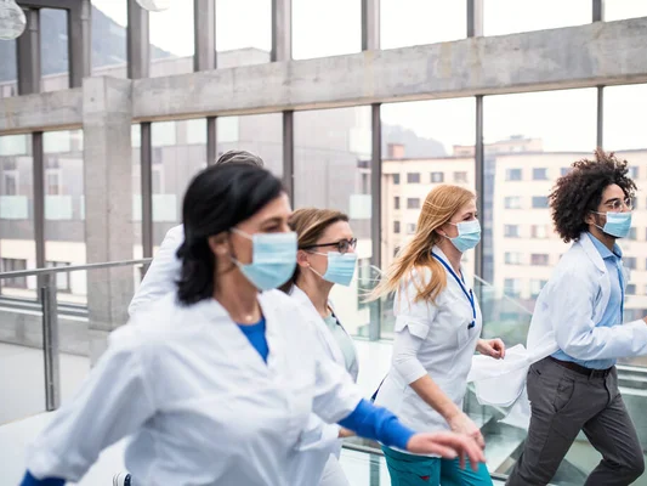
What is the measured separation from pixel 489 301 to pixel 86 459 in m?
4.35

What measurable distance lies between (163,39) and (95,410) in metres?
8.94

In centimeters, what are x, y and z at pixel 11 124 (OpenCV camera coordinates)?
(-494, -188, 1036)

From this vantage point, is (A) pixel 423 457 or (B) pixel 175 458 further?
(A) pixel 423 457

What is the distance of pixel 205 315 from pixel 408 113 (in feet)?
21.2

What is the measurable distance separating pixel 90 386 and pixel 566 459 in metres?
2.80

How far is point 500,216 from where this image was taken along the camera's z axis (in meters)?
6.90

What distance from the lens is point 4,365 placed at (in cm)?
440

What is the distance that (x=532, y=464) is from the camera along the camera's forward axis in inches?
103

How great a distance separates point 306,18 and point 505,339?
16.9 ft

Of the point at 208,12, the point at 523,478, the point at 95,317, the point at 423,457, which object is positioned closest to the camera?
the point at 423,457

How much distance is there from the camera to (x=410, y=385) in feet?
7.03

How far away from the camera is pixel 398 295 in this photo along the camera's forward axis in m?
2.36

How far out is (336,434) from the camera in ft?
5.41

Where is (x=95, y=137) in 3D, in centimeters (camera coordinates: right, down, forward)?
(-309, -142, 883)

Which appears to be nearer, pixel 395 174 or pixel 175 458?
pixel 175 458

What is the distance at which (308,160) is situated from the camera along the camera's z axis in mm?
8250

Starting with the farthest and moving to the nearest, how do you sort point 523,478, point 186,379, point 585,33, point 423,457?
1. point 585,33
2. point 523,478
3. point 423,457
4. point 186,379

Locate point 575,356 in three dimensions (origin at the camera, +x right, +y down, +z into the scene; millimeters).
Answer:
(986, 443, 2495)

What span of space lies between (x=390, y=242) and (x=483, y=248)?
45.8 inches

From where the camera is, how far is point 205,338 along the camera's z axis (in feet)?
4.30

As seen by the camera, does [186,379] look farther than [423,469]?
No

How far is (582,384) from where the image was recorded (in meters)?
2.57
